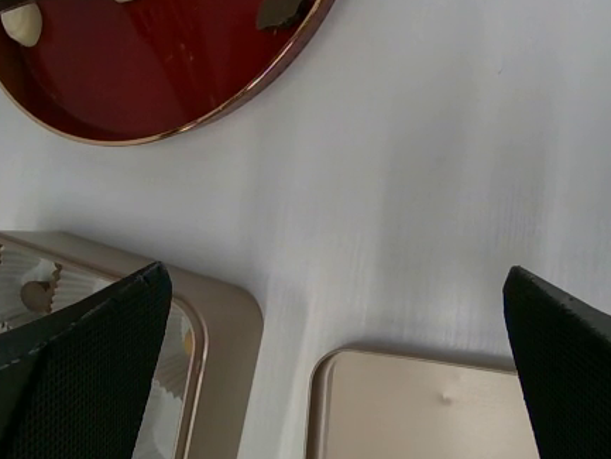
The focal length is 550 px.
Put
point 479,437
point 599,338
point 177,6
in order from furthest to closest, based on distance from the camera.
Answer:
point 177,6, point 479,437, point 599,338

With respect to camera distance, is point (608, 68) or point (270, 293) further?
point (270, 293)

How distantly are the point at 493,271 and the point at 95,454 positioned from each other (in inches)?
7.96

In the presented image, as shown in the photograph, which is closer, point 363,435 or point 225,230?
point 363,435

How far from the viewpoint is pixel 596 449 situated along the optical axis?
0.308 ft

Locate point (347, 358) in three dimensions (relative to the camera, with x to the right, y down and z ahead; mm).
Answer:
(23, 67, 291)

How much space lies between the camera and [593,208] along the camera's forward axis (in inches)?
9.58

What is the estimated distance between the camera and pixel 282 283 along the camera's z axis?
312 mm

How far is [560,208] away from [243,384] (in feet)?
0.622

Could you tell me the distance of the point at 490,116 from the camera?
0.866 ft

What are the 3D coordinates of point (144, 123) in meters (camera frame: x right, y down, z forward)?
(-0.100, -0.066, 0.349)

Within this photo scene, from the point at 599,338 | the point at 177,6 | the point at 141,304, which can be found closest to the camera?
the point at 599,338

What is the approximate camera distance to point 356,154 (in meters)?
0.294

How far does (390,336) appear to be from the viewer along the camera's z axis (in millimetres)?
284

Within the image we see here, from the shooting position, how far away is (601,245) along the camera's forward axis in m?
0.242

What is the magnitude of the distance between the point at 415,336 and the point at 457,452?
0.192 ft

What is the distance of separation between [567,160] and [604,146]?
0.055ft

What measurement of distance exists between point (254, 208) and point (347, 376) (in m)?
0.107

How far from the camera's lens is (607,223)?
24.1 cm

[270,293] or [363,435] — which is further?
[270,293]

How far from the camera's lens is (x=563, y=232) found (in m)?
0.249

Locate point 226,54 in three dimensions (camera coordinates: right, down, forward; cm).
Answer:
(-4.6, -10.3, 32.5)

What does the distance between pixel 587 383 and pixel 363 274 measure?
196mm
